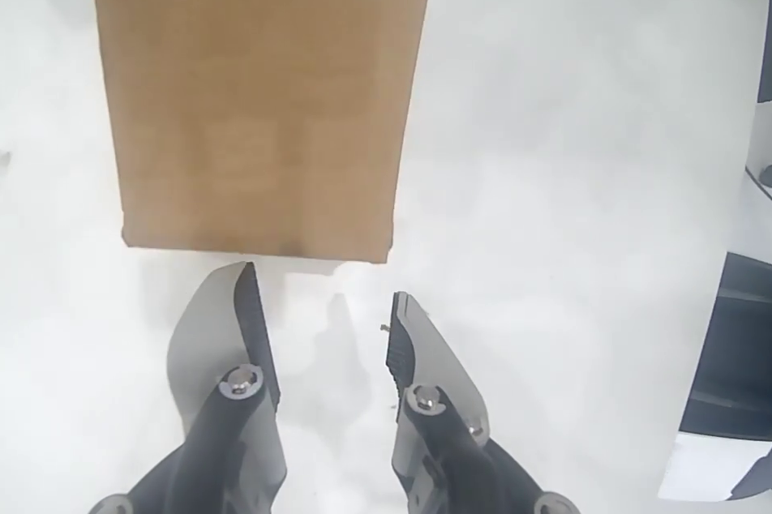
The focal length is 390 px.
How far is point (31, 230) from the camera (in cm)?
18.3
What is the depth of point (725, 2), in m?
0.218
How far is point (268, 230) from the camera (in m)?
0.122
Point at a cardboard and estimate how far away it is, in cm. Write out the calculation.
Pixel: (259, 55)
Edges: (105, 76), (409, 96)
Size in pixels = √((409 - 105)² + (96 - 76)²) = 305 px
True size ≈ 8.4 cm
Depth = focal length × true size / size in pixels = 390 × 8.4 / 305 = 10.7 cm
